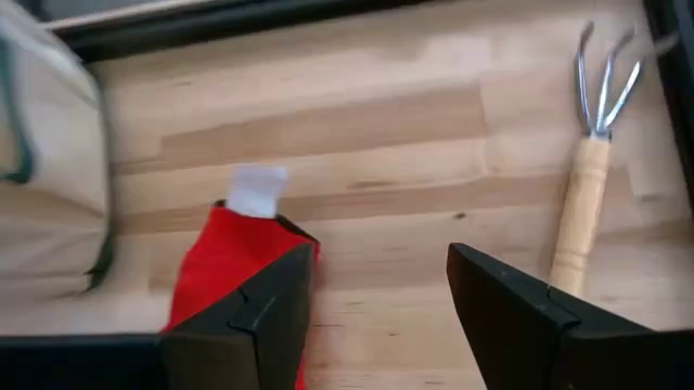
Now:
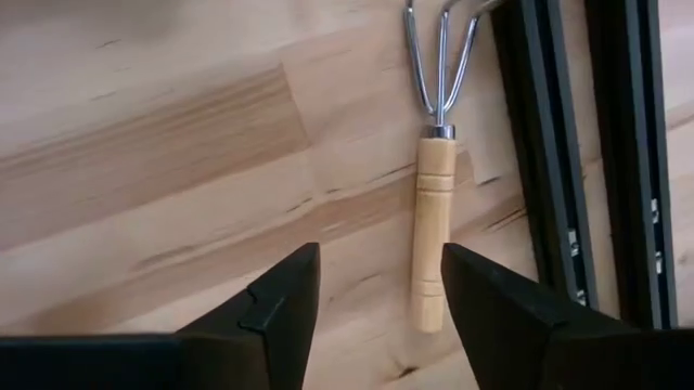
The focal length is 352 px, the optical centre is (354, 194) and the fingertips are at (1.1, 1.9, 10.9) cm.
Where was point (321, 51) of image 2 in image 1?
[507, 75]
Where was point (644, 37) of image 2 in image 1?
out of view
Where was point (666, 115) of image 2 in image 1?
out of view
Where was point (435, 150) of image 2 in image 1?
[589, 147]
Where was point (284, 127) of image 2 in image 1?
[471, 120]
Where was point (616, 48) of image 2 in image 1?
out of view
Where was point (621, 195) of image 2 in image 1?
out of view
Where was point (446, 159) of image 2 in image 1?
[598, 155]
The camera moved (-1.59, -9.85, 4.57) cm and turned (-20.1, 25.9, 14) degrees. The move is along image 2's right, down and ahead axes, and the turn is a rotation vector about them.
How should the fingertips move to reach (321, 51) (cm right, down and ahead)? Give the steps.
Match in image 1: (507, 75)
Lens distortion: small
Without the rotation = (507, 75) rotated by (20.1, -25.9, -14) degrees = (299, -93)
Parallax in y = -93 - 51 = -144 px
Pixels from centre = -93 - 194 = -287 px
Depth = (focal length * move down - pixels from centre * move ahead) / parallax = (352 * (-9.85) - (-287) * 4.57) / (-144) = (-3467.2 - (-1311.59)) / (-144) = -2155.61 / (-144) = 15.0 cm
Right of the camera = (x - centre x) * depth / focal length = (321 - 354) * 15.0 / 352 = -1.4 cm
Down from the camera = (y - centre y) * depth / focal length = (51 - 194) * 15.0 / 352 = -6.1 cm
Offset = (right, down, depth) - fingertips = (-1.4, -6.1, 15.0) - (1.1, 1.9, 10.9) = (-2.5, -8.0, 4.1) cm
Is that point where the fingertips would close? no
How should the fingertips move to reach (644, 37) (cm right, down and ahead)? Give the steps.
Match in image 1: out of view, so can't triangulate
Depth ≈ 17.7 cm
Right of the camera ≈ 14.8 cm
Down from the camera ≈ -8.0 cm
Offset = (right, down, depth) - fingertips = (14.8, -8.0, 17.7) - (1.1, 1.9, 10.9) = (13.7, -9.9, 6.8) cm
Is that point where the fingertips would close? no
